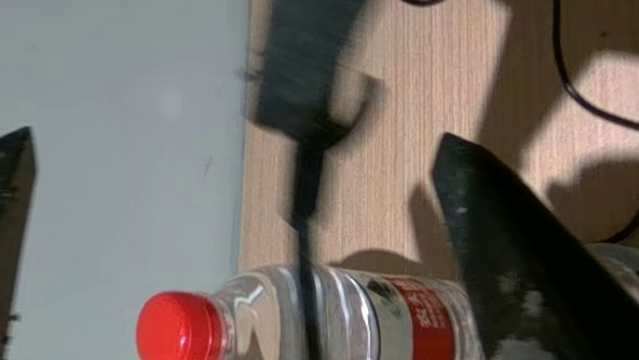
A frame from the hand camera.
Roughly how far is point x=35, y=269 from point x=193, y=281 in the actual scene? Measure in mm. 138
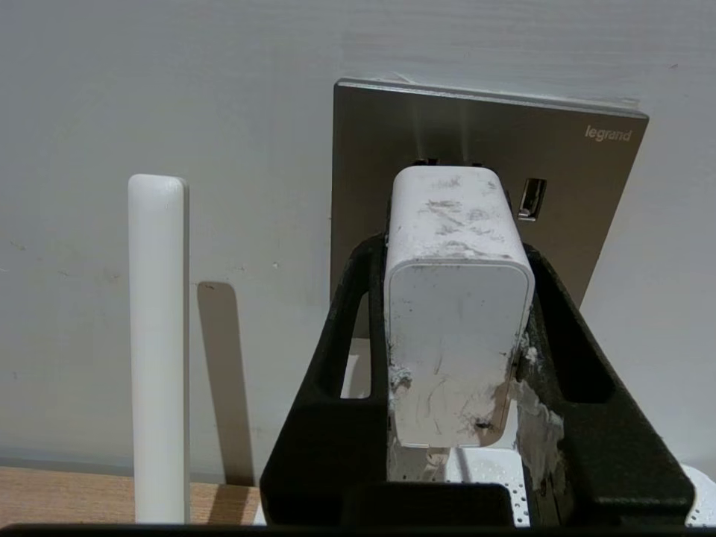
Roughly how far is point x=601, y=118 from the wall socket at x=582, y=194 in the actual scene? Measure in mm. 23
